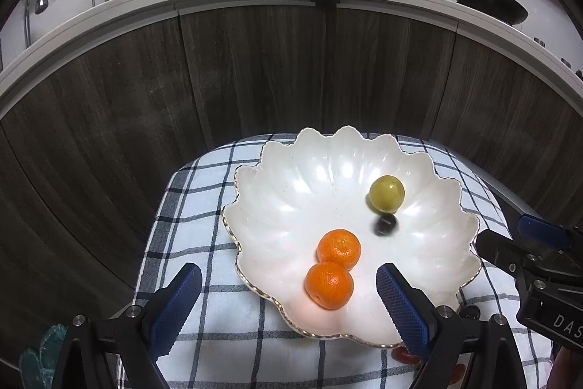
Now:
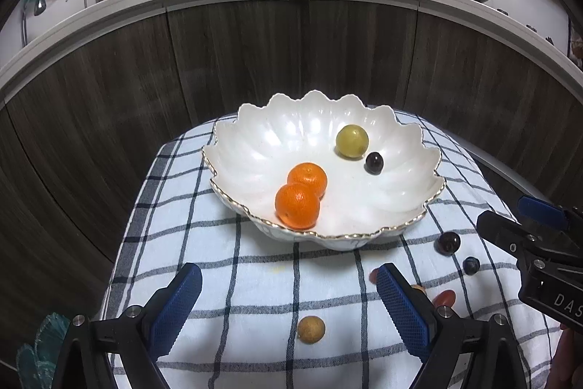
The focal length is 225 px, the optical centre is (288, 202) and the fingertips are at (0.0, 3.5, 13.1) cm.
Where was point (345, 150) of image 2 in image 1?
[379, 205]
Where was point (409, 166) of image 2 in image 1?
[444, 229]
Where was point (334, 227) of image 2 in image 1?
[366, 303]
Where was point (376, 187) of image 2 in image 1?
[409, 252]
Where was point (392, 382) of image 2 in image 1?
out of view
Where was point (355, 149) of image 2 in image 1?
[391, 207]
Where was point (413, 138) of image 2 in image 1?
[450, 195]
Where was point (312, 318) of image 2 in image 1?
out of view
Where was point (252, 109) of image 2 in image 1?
[278, 148]
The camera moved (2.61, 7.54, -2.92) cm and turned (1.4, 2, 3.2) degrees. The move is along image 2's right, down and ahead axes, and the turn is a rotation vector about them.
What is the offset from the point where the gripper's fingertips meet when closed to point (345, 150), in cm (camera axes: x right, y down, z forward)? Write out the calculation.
Match in image 1: (379, 205)
Lens distortion: small
Without the rotation = (379, 205) rotated by (-1.4, -2, -3.2) degrees = (370, 206)
Shift in y = 206 − 150 = 56 px
Pixels from centre = 206 − 202 = 4 px
Depth = (focal length × move down − pixels from centre × move ahead) ÷ shift = (225 × 7.54 − 4 × (-2.92)) ÷ 56 = (1696.5 − (-11.68)) ÷ 56 = 1708.18 ÷ 56 = 30.5 cm
Right of the camera ≈ 8.0 cm
Down from the camera ≈ -7.4 cm
From the fingertips = (right, down, depth) − fingertips = (8.0, -7.4, 30.5) − (0.0, 3.5, 13.1) = (8.0, -10.9, 17.4) cm
Between the fingers? no
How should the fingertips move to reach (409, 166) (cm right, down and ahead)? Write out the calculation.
Match in image 1: (444, 229)
Lens distortion: too large to triangulate
Estimated depth ≈ 26.4 cm
Right of the camera ≈ 16.0 cm
Down from the camera ≈ -4.8 cm
From the fingertips = (right, down, depth) − fingertips = (16.0, -4.8, 26.4) − (0.0, 3.5, 13.1) = (16.0, -8.3, 13.3) cm
Between the fingers? no
